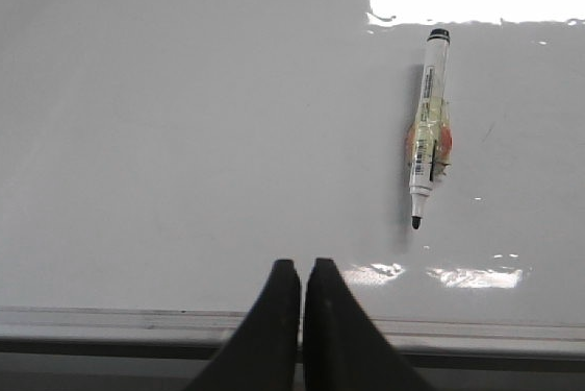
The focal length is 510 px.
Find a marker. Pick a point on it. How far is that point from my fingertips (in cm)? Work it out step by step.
Where the fingertips would meet: at (301, 296), depth: about 11.6 cm
Marker: at (431, 145), depth: about 33.5 cm
Ahead = object depth - fingertip depth = 33.5 - 11.6 = 21.9 cm
Right of the fingertips: about 8.4 cm
Down from the fingertips: about -3.6 cm
Total distance = sqrt(ahead^2 + right^2 + down^2) = sqrt(21.9^2 + 8.4^2 + (-3.6)^2) = 23.7 cm
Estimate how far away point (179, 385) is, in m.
0.325
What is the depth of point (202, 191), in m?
0.352
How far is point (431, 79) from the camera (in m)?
0.346
